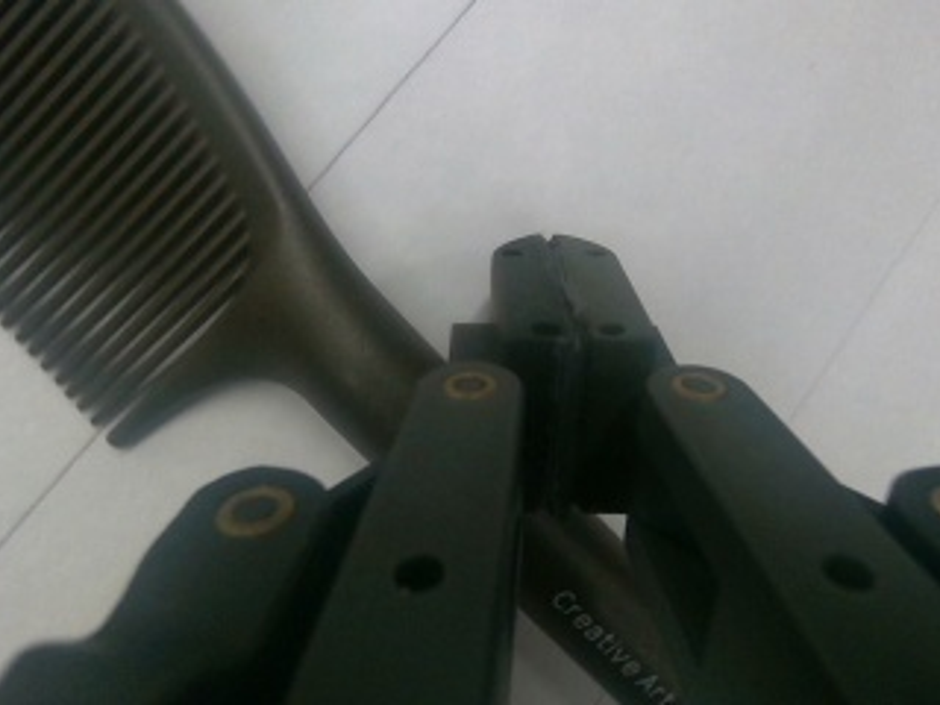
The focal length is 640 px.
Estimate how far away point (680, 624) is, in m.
0.069
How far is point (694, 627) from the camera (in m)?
0.066
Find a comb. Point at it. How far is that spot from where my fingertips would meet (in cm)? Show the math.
Where the fingertips would meet: pixel (533, 325), depth ≈ 10.8 cm
Comb: pixel (95, 189), depth ≈ 8.5 cm
Ahead = object depth - fingertip depth = 8.5 - 10.8 = -2.3 cm
Right of the fingertips ≈ -6.0 cm
Down from the fingertips ≈ -1.7 cm
Straight-line distance = sqrt(ahead^2 + right^2 + down^2) = sqrt((-2.3)^2 + (-6.0)^2 + (-1.7)^2) = 6.6 cm
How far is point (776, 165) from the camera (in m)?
0.119
